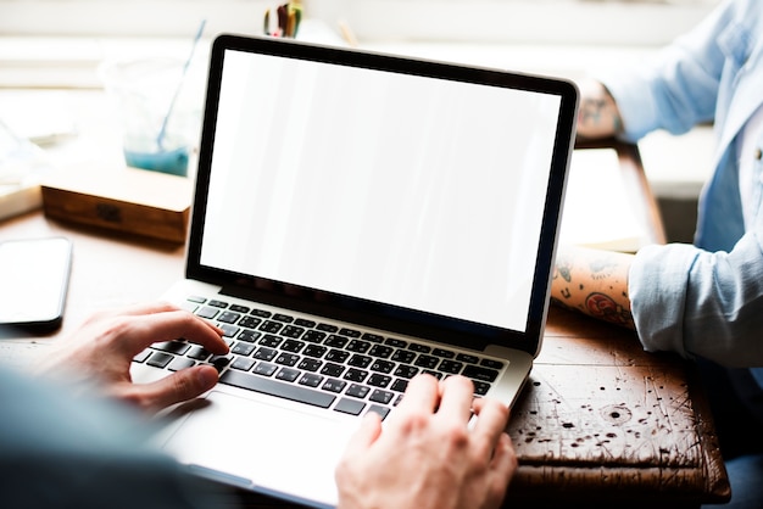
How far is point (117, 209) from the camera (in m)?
0.961
